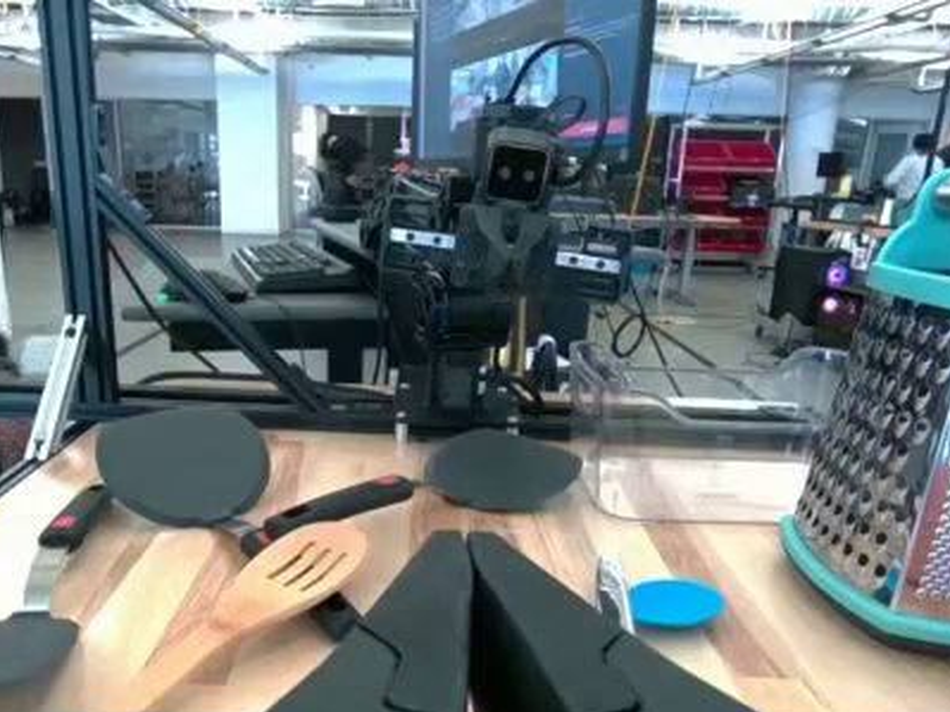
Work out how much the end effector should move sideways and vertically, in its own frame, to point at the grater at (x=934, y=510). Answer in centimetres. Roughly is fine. right by 28 and down by 13
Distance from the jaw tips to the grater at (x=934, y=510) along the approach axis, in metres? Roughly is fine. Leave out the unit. 0.27
